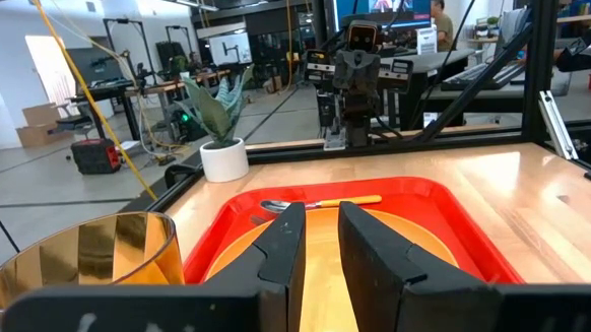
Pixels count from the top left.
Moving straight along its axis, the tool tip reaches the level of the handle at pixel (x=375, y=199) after 38 cm.
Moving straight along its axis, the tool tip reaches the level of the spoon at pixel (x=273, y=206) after 38 cm.
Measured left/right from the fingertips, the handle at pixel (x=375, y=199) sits 12 cm right.
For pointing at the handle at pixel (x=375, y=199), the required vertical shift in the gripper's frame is down.
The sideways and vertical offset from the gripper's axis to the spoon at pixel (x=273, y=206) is 5 cm left and 19 cm down.
